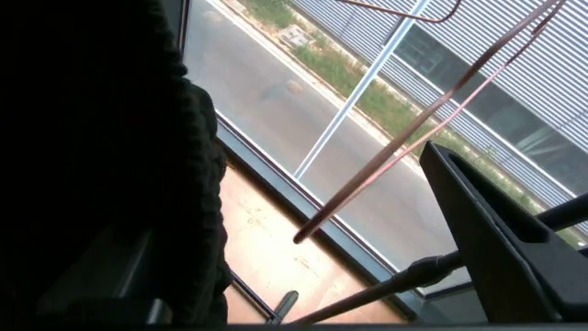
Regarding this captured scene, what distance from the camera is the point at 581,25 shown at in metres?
0.50
